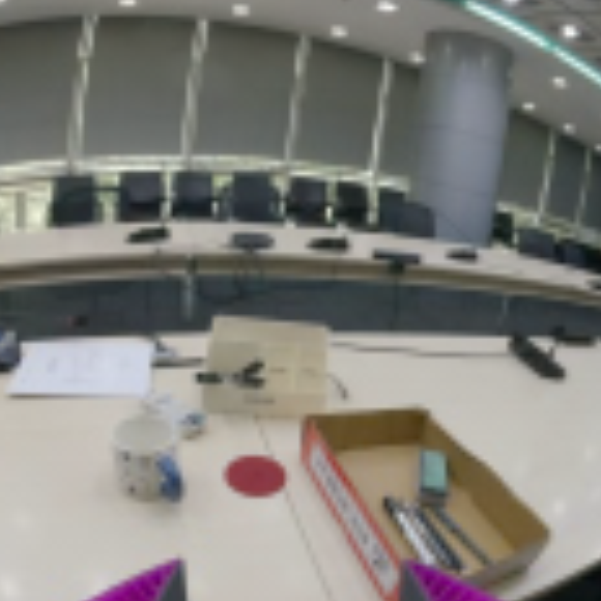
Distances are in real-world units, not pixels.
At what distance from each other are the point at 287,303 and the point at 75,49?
4388mm

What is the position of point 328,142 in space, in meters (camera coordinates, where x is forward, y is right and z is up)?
(6.083, 0.392, 2.243)

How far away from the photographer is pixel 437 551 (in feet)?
1.599

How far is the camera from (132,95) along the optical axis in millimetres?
4719

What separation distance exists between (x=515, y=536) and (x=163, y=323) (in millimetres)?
2025

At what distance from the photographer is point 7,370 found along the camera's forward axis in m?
0.819

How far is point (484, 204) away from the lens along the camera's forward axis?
453.2 cm

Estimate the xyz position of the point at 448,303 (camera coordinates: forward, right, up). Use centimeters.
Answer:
(265.9, 89.1, 1.1)

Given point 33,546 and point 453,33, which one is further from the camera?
point 453,33

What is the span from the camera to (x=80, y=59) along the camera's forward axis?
13.895 ft

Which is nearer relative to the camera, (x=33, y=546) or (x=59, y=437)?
(x=33, y=546)

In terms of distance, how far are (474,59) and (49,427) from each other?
16.030ft

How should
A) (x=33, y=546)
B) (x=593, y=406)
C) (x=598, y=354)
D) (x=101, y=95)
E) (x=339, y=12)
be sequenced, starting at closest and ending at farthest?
1. (x=33, y=546)
2. (x=593, y=406)
3. (x=598, y=354)
4. (x=339, y=12)
5. (x=101, y=95)

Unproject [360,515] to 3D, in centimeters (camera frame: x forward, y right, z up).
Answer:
(49.2, 7.3, -25.2)

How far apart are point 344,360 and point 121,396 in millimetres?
513

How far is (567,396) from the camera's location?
1016mm

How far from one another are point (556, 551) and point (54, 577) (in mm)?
677

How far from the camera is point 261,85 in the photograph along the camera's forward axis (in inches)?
212.40

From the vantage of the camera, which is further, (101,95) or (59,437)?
(101,95)

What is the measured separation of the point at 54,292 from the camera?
76.13 inches

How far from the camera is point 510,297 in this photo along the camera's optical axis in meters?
2.812

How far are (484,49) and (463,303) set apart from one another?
3.152 m

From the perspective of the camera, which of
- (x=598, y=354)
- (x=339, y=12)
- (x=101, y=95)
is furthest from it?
(x=101, y=95)
